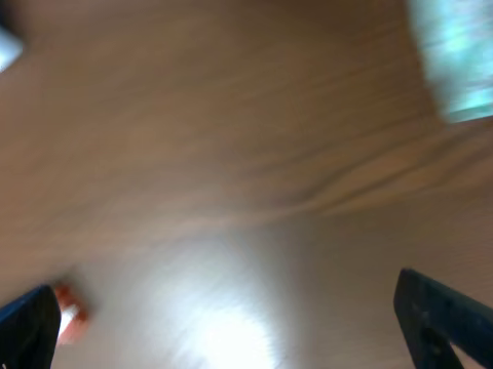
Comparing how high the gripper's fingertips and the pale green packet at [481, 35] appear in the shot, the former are lower.
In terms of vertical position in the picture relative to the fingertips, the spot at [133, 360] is further down.
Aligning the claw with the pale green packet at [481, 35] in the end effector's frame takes 19.2 centimetres right and 7.0 centimetres up.
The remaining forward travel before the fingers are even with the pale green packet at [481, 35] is 19.4 centimetres.
